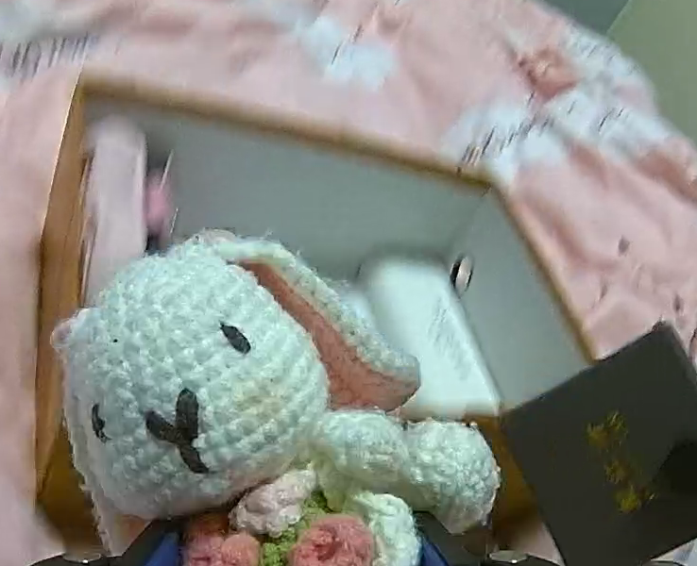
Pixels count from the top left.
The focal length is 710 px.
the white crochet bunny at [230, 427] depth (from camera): 12 centimeters
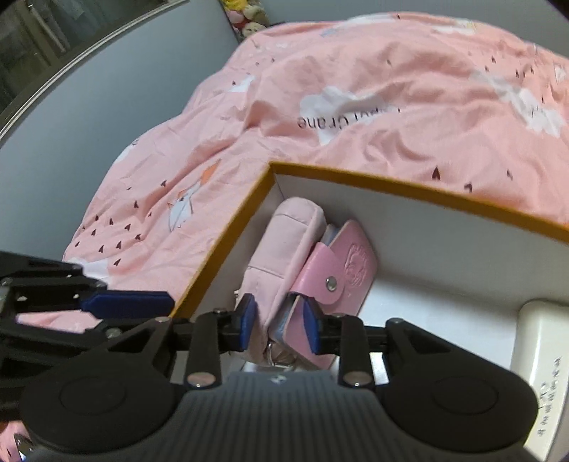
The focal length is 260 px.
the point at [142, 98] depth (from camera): 116 centimeters
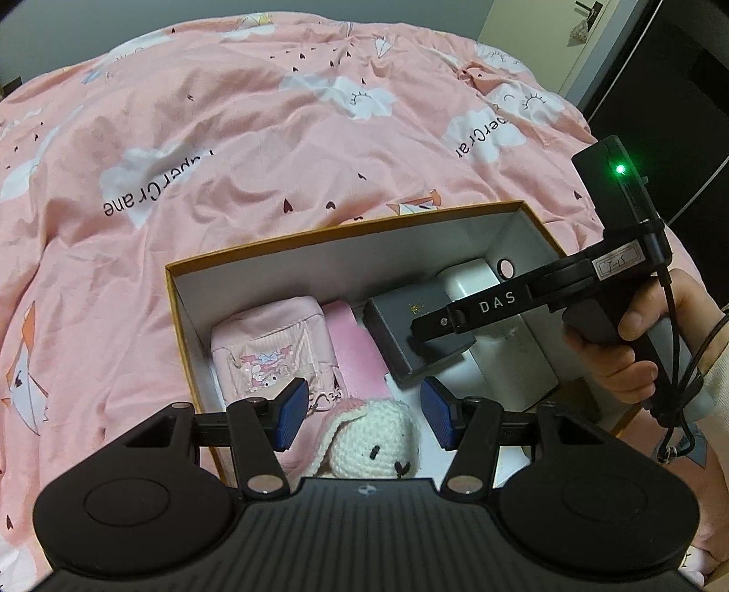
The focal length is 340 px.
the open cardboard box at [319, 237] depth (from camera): 21 centimeters
